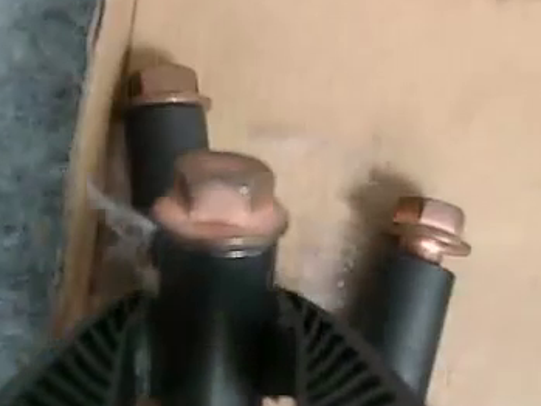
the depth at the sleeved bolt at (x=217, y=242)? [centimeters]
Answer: roughly 10.6 centimeters
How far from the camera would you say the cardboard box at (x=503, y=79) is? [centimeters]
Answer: roughly 18.0 centimeters
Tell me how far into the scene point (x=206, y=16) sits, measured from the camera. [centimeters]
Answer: roughly 16.9 centimeters
